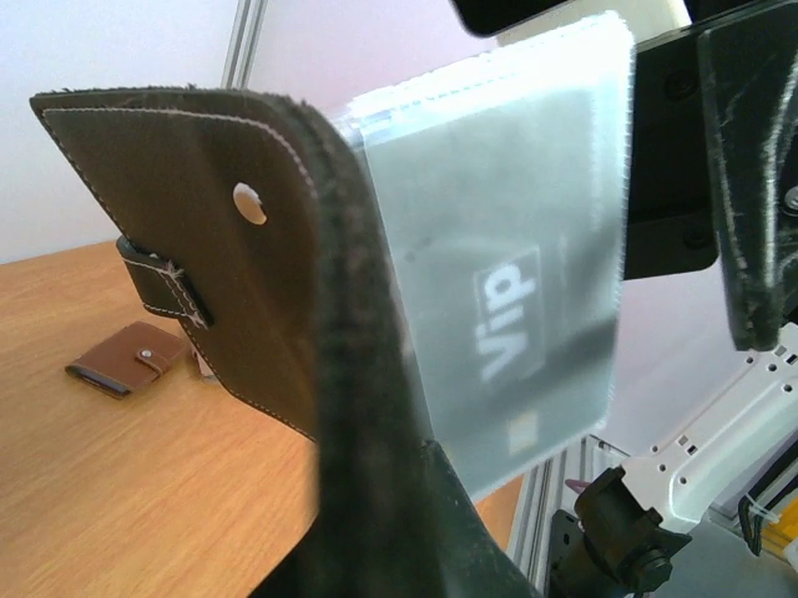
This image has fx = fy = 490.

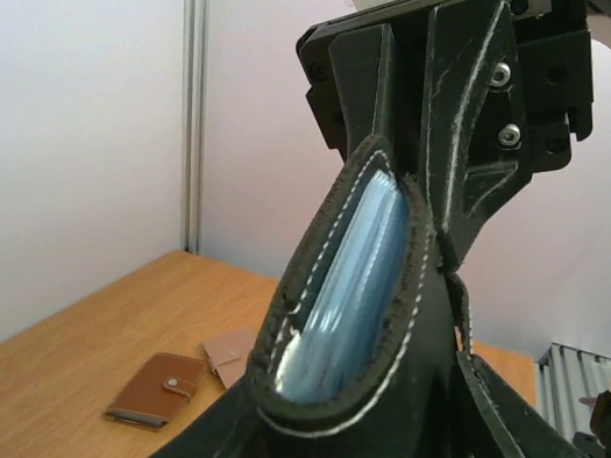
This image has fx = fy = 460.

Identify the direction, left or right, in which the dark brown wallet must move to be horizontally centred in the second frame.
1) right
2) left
1) right
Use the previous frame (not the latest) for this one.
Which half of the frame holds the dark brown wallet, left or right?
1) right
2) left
2) left
